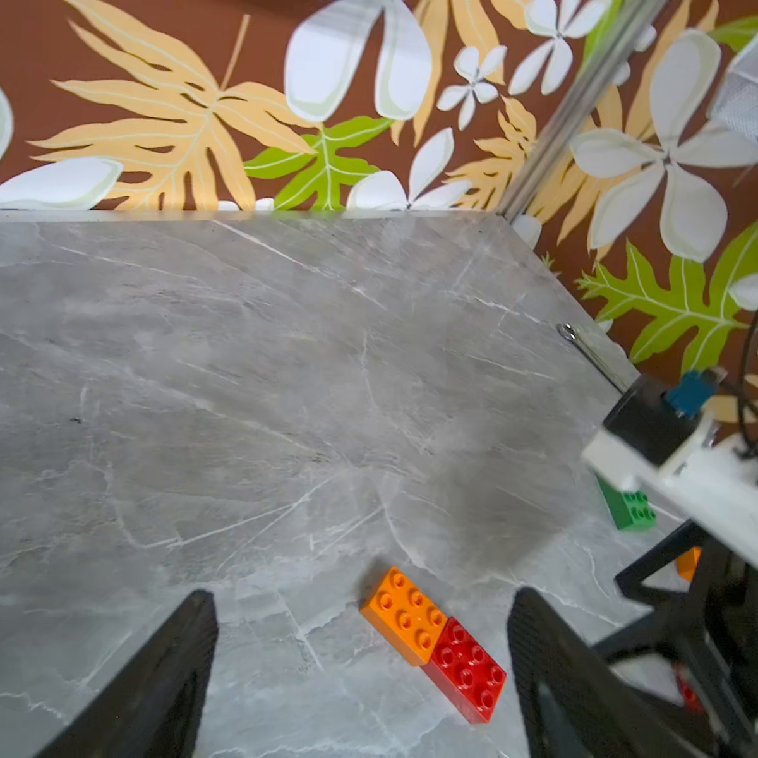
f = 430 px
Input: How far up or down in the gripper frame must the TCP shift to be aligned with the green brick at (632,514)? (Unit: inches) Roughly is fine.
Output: Down: 8 in
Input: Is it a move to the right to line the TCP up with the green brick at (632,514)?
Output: Yep
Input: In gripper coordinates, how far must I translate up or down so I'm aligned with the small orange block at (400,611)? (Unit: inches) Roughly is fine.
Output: Down: 7 in
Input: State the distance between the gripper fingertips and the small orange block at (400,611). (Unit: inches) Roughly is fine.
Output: Approx. 8 in
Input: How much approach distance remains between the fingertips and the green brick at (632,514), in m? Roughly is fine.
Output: Approx. 0.24 m
